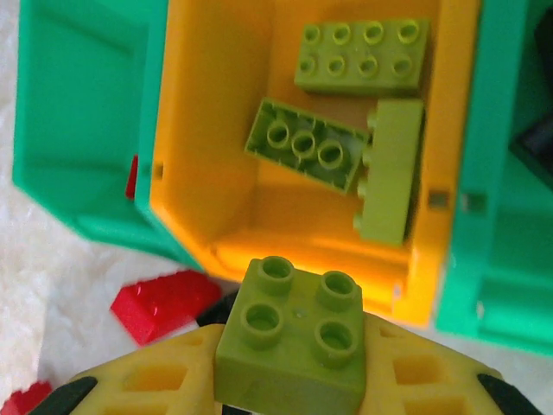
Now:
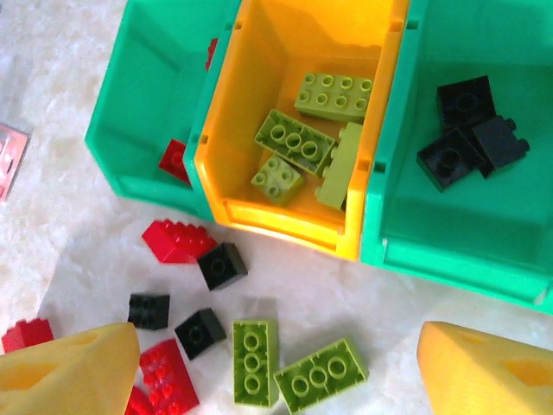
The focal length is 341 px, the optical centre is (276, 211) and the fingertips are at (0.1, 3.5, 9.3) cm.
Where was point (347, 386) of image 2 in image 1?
out of view
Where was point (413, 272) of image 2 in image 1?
[531, 348]
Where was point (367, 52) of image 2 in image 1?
out of view
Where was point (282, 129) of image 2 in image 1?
[283, 127]
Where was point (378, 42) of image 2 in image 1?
out of view
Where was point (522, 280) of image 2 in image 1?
out of view
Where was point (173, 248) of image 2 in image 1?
[152, 325]
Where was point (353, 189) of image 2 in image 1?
[423, 246]
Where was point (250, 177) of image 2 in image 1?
[249, 199]
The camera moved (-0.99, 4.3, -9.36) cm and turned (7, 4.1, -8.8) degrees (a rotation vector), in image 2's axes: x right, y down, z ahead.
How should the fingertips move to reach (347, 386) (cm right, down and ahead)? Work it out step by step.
In image 1: out of view, so can't triangulate
Depth ≈ 24.1 cm
Right of the camera ≈ 5.1 cm
Down from the camera ≈ 12.5 cm
Offset = (right, down, depth) - fingertips = (5.1, 12.5, 24.1) - (0.1, 3.5, 9.3) = (5.0, 9.0, 14.8) cm
Is that point where the fingertips would close? no
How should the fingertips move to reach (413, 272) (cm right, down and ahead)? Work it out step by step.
In image 1: (531, 348)
Lens distortion: small
Without the rotation = (531, 348) rotated by (-7, -4.1, 8.8) degrees = (483, 428)
Parallax in y = 428 - 272 = 156 px
Pixels from centre = 428 - 211 = 217 px
Depth = (focal length × move down - pixels from centre × move ahead) / parallax = (341 × 4.3 - 217 × (-9.36)) / 156 = (1466.3 - (-2031.12)) / 156 = 3497.42 / 156 = 22.4 cm
Right of the camera = (x - centre x) × depth / focal length = (413 - 276) × 22.4 / 341 = 9.0 cm
Down from the camera = (y - centre y) × depth / focal length = (272 - 211) × 22.4 / 341 = 4.0 cm
Offset = (right, down, depth) - fingertips = (9.0, 4.0, 22.4) - (0.1, 3.5, 9.3) = (8.9, 0.5, 13.1) cm
Is that point where the fingertips would close? no
